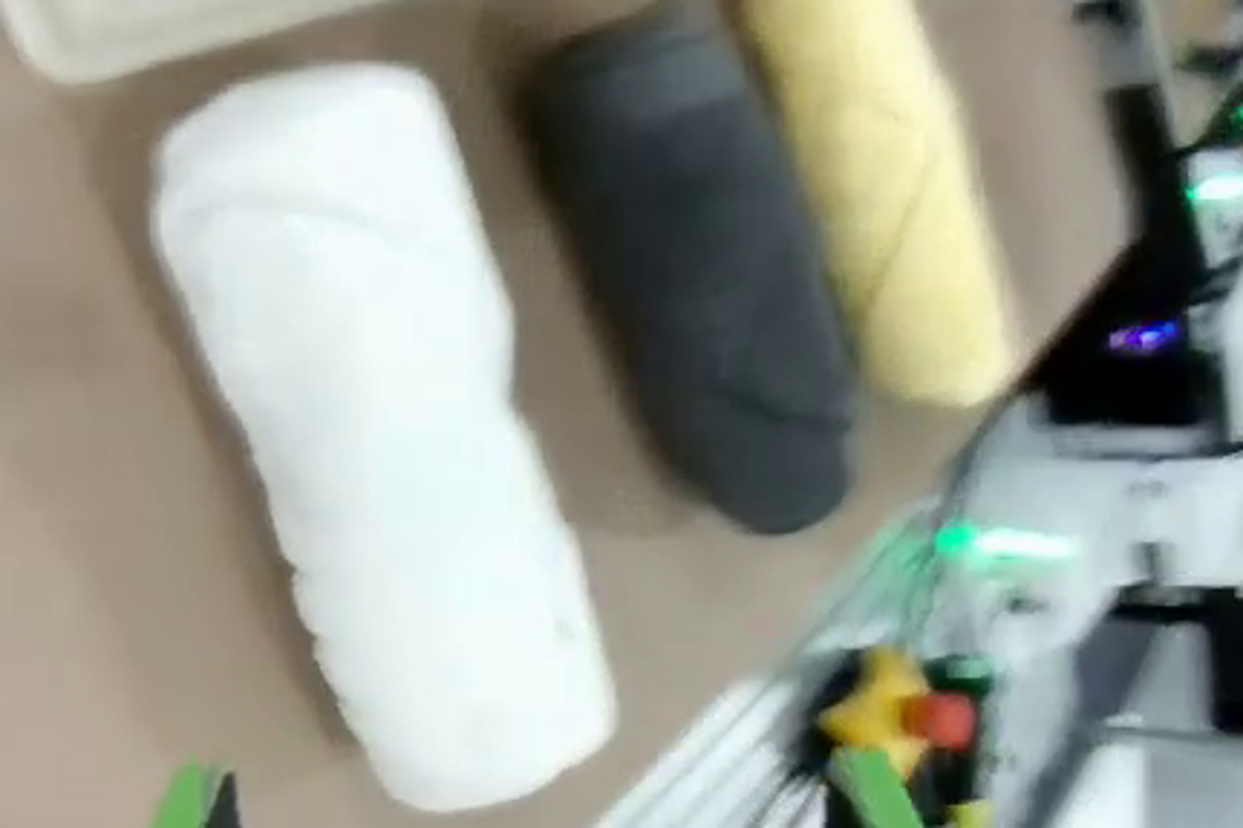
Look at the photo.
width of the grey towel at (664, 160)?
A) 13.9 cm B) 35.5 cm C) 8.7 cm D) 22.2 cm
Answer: C)
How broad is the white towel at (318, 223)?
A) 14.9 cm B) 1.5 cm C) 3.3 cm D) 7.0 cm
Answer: D)
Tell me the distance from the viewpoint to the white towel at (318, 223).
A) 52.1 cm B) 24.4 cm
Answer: B)
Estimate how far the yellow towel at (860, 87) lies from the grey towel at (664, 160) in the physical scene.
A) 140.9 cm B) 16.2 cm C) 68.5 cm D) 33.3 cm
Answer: B)
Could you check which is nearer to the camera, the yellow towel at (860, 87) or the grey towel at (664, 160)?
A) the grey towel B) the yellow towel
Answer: A)
